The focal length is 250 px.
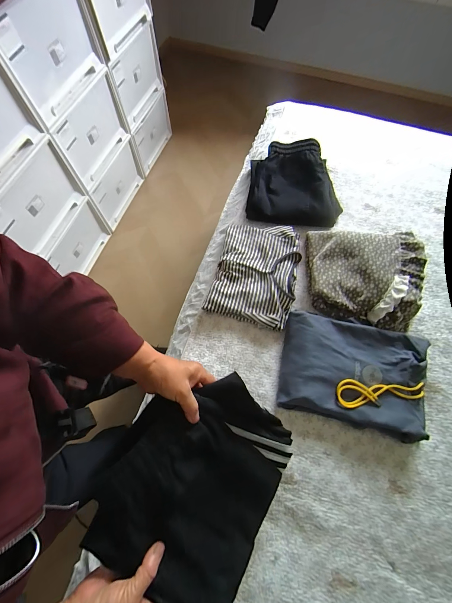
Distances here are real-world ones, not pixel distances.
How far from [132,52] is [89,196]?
706 millimetres

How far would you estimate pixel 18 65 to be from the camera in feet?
2.47

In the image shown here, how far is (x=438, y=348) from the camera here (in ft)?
2.13

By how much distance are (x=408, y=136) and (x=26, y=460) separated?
1402mm

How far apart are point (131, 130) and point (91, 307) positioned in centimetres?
142.9

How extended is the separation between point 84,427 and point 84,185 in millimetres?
1109

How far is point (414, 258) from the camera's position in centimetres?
67.2

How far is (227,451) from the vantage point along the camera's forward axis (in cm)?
38.8

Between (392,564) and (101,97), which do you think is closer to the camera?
(392,564)

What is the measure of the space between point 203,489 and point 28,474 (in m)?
0.25

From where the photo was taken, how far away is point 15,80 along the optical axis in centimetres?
75.5

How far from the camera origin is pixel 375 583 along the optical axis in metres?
0.47

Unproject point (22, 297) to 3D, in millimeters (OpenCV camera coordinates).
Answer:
(-208, -4, 257)

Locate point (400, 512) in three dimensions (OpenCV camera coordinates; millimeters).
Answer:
(357, 433, 515)

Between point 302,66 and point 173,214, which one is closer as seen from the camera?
point 173,214

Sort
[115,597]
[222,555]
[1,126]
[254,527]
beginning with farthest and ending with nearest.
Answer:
[1,126] > [254,527] > [222,555] > [115,597]

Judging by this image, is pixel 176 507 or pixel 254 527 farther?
pixel 254 527

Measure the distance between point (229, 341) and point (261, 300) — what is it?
0.13 metres

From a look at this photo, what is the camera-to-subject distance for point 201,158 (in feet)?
5.51

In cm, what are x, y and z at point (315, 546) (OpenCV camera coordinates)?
(17.5, 47.7, 48.8)

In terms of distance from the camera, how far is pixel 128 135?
1323 millimetres

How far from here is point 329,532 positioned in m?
0.50

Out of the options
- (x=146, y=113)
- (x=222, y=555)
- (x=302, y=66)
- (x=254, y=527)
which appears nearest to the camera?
(x=222, y=555)
